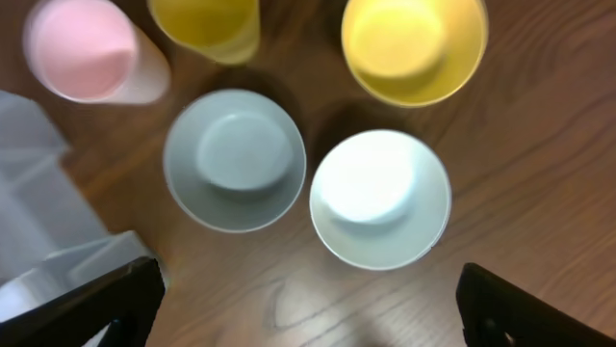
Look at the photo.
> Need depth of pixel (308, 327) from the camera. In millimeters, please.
I'd say 320 mm.
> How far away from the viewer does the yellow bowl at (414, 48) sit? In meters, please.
Looks like 0.298 m.
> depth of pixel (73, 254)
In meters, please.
Somewhere near 0.315 m.
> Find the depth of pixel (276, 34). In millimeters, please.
The depth is 300 mm.
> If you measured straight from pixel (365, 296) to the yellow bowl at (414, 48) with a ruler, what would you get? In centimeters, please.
Approximately 24.9 cm.
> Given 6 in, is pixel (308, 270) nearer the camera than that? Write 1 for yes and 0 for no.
0
